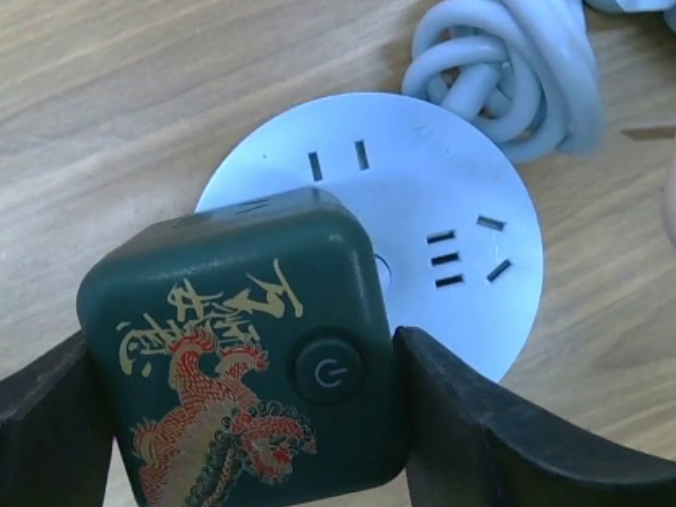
Which sits in front relative to the camera, point [418, 476] or point [121, 132]? Answer: point [418, 476]
How far from the camera would you say point [658, 398] is? Say it as you would aloud. Answer: twenty-three centimetres
How far is point [637, 423] from where the picture was taken? Say it as you would aloud. Answer: twenty-three centimetres
how far point [637, 423] from point [121, 132]
Say it as you would aloud. Answer: twenty centimetres
Point [567, 25] from point [626, 384], distance? Say it as you would aloud. Answer: thirteen centimetres
